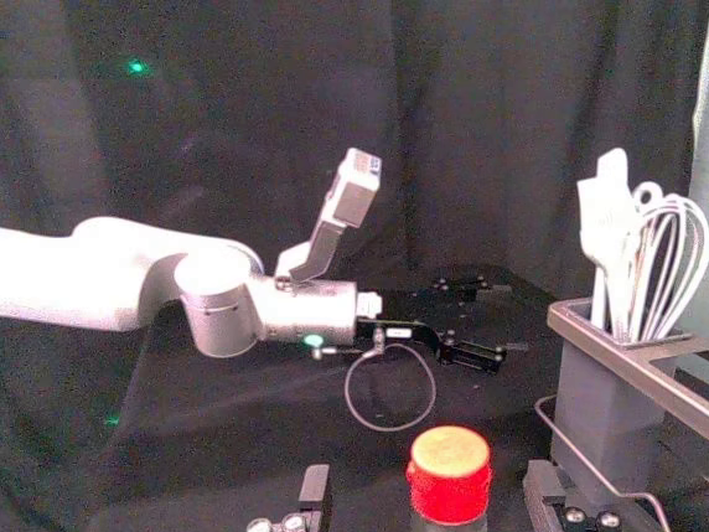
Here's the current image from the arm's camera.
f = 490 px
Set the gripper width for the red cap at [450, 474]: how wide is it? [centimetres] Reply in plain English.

The real width of the red cap at [450, 474] is roughly 3.1 centimetres.

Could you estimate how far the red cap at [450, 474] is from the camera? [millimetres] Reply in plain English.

Measured from the camera, the red cap at [450, 474] is 169 millimetres away.

